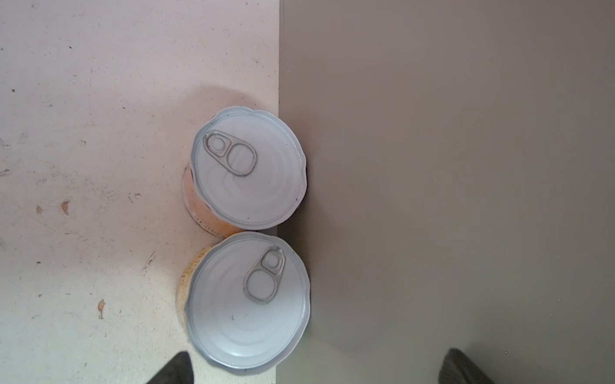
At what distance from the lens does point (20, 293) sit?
17.0 centimetres

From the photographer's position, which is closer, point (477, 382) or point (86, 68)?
point (477, 382)

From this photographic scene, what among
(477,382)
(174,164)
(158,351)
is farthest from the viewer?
(174,164)

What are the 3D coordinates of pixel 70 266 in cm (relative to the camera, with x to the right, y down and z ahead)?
(-14.6, 4.3, 18.3)

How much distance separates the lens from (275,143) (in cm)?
19.6

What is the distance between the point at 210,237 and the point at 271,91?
0.135 m

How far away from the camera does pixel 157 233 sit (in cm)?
20.8

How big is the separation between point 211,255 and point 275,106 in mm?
155

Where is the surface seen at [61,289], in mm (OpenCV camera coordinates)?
(-148, 55, 178)

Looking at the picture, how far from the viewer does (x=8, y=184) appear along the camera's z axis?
0.179m

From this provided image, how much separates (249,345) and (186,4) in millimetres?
255

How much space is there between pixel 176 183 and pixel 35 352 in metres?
0.120

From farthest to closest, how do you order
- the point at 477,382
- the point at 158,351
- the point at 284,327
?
the point at 158,351 > the point at 284,327 > the point at 477,382

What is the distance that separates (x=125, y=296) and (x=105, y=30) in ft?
0.585

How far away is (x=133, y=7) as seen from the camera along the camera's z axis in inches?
9.19

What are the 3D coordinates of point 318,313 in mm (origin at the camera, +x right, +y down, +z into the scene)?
(7, 72, 181)

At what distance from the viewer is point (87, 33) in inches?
8.47

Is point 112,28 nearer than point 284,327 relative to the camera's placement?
No

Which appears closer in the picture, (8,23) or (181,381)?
(181,381)

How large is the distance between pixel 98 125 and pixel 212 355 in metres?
0.163

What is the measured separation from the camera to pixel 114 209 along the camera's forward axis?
199mm

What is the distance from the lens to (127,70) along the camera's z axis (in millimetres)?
222

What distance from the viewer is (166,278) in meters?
0.204
